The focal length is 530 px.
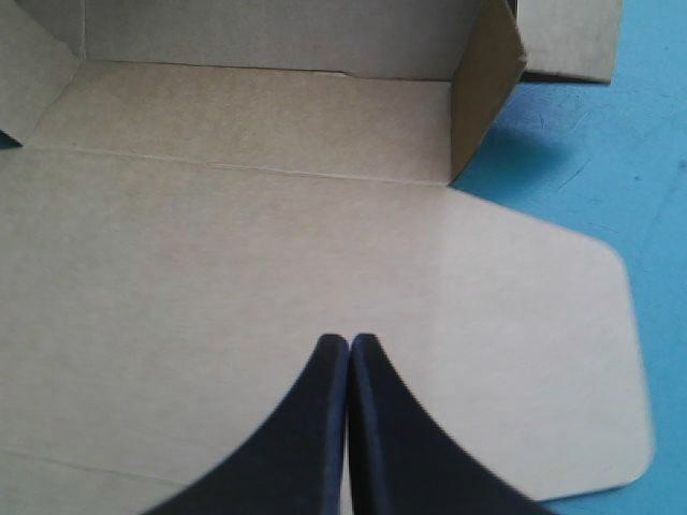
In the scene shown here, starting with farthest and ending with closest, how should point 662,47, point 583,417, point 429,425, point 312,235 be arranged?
1. point 662,47
2. point 312,235
3. point 583,417
4. point 429,425

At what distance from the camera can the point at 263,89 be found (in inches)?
15.51

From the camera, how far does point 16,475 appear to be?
0.224m

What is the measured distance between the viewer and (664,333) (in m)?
0.276

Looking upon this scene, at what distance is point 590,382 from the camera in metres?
0.258

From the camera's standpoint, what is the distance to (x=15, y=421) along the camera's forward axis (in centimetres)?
23.8

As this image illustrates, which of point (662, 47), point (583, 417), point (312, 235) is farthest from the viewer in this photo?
point (662, 47)

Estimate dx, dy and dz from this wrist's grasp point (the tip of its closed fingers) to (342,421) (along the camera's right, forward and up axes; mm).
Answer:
(-1, -32, 0)

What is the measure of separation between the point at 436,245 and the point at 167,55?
0.857 ft

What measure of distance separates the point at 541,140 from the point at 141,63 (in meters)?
0.302

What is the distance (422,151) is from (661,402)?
0.196 meters

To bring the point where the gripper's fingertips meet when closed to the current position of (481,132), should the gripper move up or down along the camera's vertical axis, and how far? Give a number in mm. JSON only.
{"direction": "up", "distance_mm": 90}

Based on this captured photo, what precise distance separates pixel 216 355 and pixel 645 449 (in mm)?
201

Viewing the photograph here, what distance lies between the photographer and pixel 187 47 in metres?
0.410

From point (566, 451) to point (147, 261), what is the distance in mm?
229

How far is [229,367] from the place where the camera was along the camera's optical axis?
256 millimetres

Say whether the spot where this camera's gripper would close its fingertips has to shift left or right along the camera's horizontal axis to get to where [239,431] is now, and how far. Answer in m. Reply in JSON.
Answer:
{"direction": "left", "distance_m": 0.047}

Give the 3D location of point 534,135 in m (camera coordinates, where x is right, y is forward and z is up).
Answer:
(0.133, 0.371, 0.068)

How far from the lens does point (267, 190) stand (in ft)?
1.082

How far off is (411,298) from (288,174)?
0.383 ft

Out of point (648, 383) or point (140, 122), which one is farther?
point (140, 122)

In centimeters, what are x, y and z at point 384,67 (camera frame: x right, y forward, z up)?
(3.2, 40.3, 12.6)

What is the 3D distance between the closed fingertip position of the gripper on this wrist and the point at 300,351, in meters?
0.145

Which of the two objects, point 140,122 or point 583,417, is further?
point 140,122

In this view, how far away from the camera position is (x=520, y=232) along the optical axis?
31.5cm

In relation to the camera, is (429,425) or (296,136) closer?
(429,425)

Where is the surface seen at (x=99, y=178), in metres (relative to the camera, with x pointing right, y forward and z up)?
(-0.151, 0.333, 0.034)
